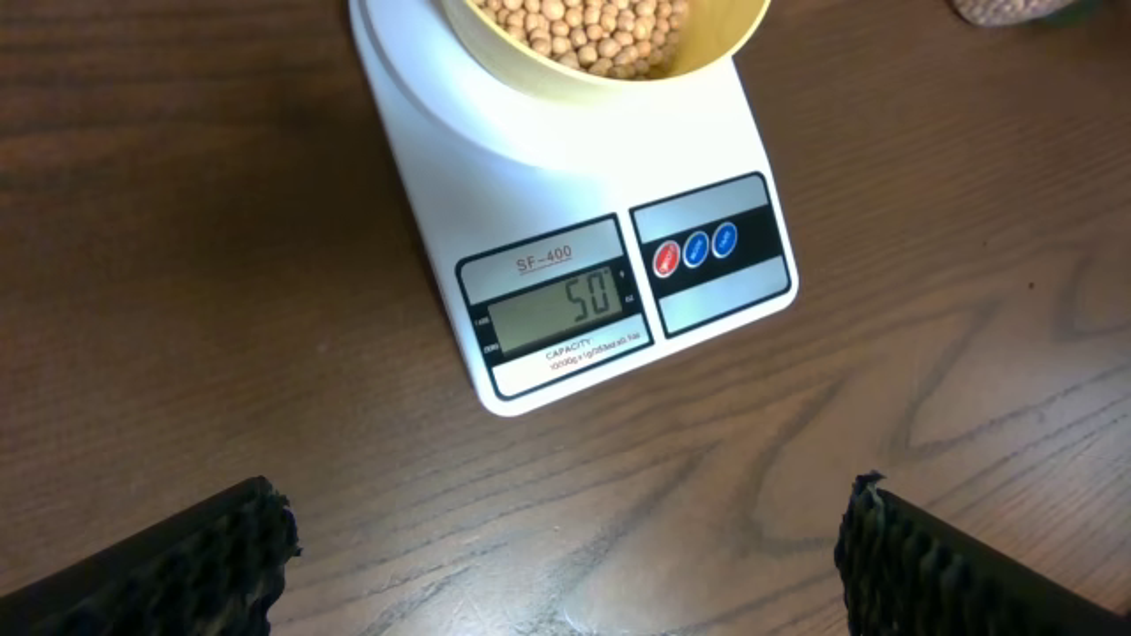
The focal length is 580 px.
Input: Looking at the grey display, how wide is it? Measure in inches. Tell me briefly.
Output: About 0.7 inches.
Input: Determine the length of the grey display. Measure in inches. Tell me briefly.
Output: 2.0 inches, roughly.
